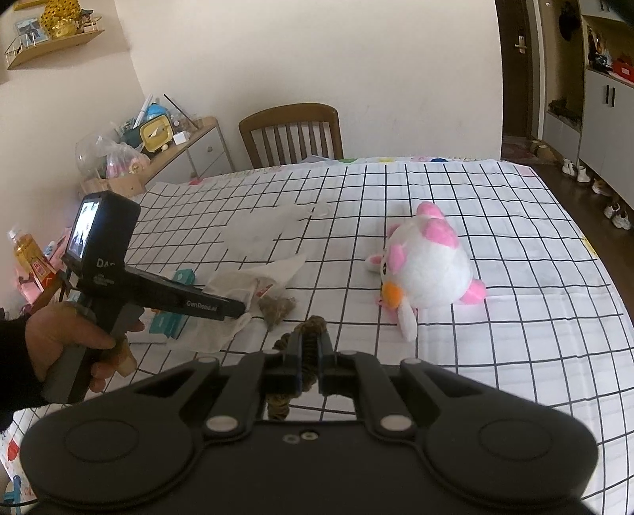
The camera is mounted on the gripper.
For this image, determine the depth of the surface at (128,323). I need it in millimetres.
around 213 millimetres
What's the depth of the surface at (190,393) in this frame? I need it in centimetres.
around 6.6 centimetres
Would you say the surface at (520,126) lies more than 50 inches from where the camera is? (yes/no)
yes
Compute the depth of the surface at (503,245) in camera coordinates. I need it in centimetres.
around 32.4 centimetres
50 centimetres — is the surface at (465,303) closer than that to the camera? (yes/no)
yes
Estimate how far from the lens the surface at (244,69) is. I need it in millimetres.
around 1021 millimetres
